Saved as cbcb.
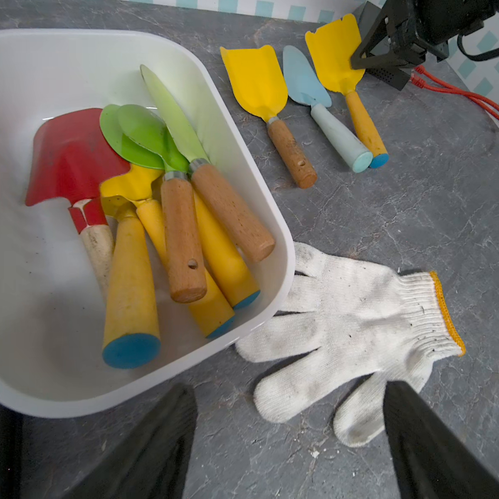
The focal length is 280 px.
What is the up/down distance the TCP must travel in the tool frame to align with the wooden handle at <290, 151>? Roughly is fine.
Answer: Up 4 centimeters.
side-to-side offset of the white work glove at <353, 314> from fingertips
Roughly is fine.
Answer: Right 6 centimeters.
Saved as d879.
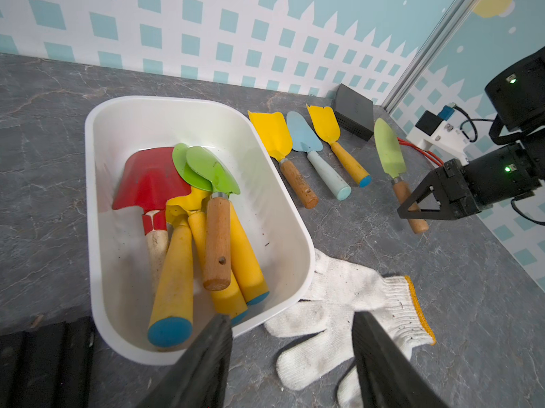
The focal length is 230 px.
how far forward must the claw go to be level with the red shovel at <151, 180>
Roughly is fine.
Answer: Around 15 centimeters.
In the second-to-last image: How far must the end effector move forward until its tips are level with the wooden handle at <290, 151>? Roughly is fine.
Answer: Around 23 centimeters.
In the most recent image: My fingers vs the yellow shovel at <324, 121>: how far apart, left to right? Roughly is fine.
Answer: Right 7 centimeters.
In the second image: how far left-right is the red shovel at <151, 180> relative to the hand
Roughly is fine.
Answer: Left 14 centimeters.
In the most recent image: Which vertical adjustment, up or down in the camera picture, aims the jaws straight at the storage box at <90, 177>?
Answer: Up.
